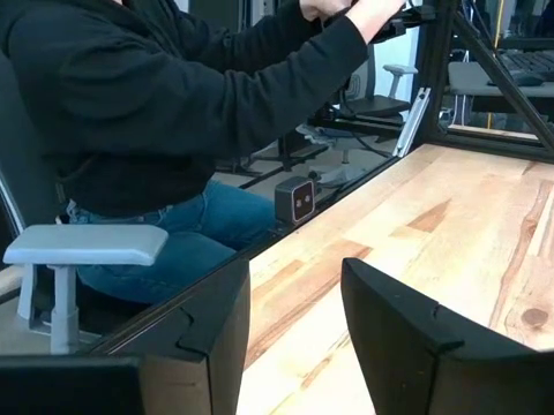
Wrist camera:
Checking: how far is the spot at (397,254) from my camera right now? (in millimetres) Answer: Approximately 413 mm.
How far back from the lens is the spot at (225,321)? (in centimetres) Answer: It's 6.7 cm away.
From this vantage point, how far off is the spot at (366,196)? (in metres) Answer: 0.547 m from the camera.
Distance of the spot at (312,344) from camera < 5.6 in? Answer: No
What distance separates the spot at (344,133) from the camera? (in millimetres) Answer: Depth: 991 mm.
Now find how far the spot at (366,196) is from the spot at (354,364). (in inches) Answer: 12.0 in or so.
